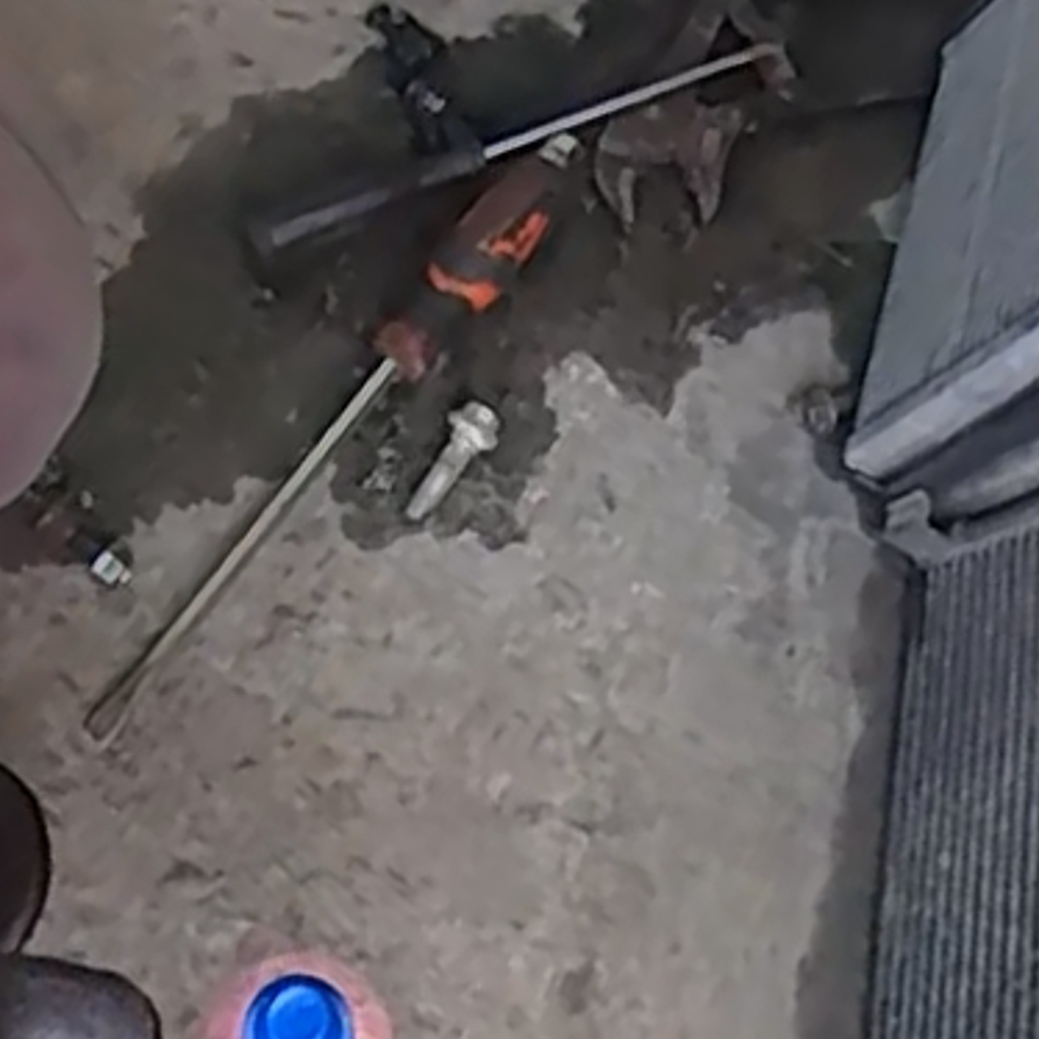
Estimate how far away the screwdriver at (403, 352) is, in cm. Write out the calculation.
Edges: (573, 128), (110, 740)
Real span across the line of sight ≈ 30.8 cm
Apparent span = √((573 - 110)² + (740 - 128)²) = 767 px
Focal length ≈ 1630 px
Distance from the camera = focal length × real span / apparent span = 1630 × 30.8 / 767 = 65.5 cm
